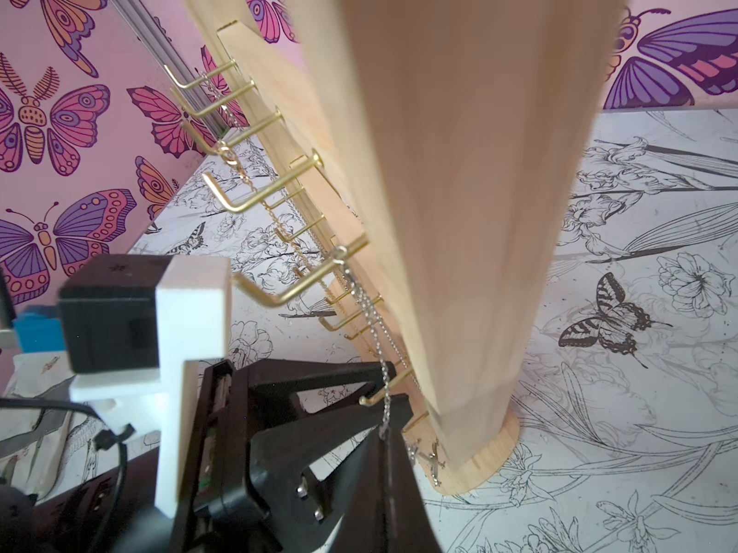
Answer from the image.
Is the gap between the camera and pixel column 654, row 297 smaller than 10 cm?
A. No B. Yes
A

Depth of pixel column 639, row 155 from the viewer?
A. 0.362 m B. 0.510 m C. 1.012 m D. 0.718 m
A

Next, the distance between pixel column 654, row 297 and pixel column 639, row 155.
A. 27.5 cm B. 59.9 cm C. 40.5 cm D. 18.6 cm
D

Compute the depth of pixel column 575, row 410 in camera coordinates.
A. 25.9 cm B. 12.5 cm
A

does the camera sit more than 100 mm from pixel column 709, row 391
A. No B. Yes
B

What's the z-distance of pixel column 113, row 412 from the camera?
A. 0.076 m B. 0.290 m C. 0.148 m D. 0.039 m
C

